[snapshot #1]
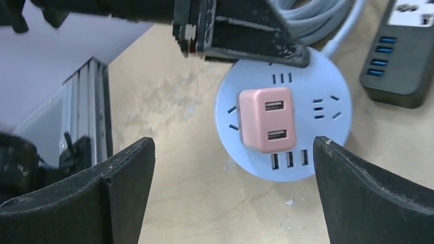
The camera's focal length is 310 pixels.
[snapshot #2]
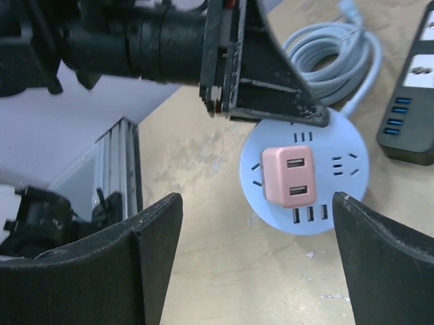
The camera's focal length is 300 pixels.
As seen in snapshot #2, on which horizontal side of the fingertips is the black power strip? right
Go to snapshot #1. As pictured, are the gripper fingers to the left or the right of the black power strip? left
